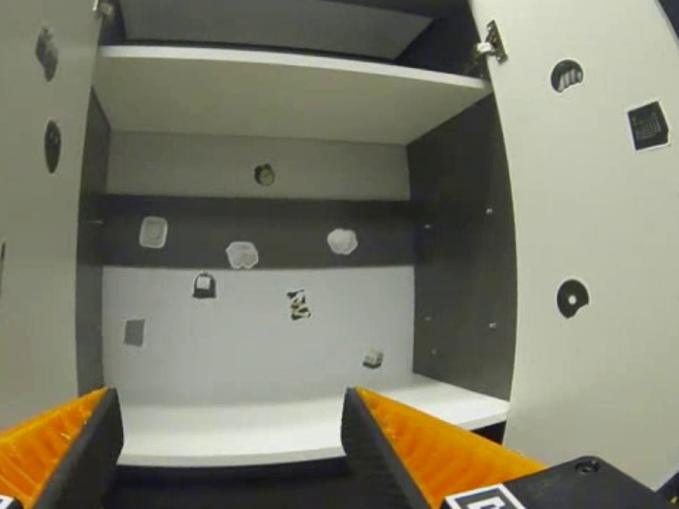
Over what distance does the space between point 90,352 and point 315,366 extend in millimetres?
337

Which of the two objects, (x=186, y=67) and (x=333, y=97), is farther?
(x=333, y=97)

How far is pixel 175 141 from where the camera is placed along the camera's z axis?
24.40 inches

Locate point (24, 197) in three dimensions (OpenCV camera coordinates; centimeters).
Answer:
(-17.8, -3.3, 21.1)

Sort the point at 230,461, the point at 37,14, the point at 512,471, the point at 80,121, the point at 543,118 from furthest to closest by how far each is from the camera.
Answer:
the point at 543,118 > the point at 230,461 > the point at 80,121 > the point at 37,14 > the point at 512,471

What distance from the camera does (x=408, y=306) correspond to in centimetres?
73.8

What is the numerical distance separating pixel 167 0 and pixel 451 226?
0.538 m

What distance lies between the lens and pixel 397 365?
2.398ft

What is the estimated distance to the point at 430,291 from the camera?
69.7 cm

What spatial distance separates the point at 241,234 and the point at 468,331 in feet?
1.178

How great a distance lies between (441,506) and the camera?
0.083 meters

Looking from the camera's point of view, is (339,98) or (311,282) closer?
(339,98)

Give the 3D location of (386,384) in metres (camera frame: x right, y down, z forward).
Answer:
(0.081, 0.231, 0.686)

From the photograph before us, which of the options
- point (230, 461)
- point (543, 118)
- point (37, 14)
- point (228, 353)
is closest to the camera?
point (37, 14)

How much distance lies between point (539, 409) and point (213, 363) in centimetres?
44.9

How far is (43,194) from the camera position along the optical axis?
245mm

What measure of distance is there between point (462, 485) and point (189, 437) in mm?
402

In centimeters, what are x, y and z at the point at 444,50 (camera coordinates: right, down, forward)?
(17.0, -32.8, 59.4)

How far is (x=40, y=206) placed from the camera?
240mm

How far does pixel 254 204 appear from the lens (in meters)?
0.659

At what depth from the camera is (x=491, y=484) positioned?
0.095 meters

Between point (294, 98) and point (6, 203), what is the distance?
1.362 ft

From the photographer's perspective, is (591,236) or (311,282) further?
(311,282)
